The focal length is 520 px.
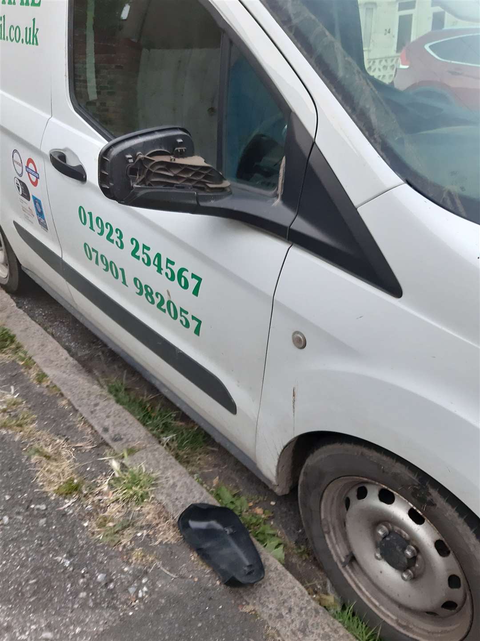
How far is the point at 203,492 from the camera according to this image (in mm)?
2082

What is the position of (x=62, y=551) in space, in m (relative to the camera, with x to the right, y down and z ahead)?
(-0.64, 0.83, 1.88)

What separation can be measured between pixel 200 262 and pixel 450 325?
2.70 ft

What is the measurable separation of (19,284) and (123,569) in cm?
221

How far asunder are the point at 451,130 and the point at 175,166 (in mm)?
713

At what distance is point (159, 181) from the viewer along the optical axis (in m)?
1.43

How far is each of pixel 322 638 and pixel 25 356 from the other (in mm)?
2068

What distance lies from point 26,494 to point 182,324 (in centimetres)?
96

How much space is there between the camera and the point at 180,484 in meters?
2.11

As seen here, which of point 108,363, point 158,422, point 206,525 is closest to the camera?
point 206,525

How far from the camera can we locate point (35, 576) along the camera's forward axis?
5.89ft

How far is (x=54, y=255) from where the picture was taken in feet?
8.58

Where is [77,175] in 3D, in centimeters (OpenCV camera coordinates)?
(-66, -58, 210)

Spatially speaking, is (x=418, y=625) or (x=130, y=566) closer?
(x=418, y=625)

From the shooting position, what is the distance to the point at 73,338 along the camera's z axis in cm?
324

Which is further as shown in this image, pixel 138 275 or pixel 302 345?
pixel 138 275

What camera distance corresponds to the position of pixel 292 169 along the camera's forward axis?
138cm

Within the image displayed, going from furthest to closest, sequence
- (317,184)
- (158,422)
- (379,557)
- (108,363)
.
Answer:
(108,363), (158,422), (379,557), (317,184)

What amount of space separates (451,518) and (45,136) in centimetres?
216

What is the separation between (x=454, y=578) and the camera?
1.41 metres

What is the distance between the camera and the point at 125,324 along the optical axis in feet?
7.32

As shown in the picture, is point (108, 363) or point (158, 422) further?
point (108, 363)

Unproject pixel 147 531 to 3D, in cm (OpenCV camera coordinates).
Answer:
(-35, 79, 195)
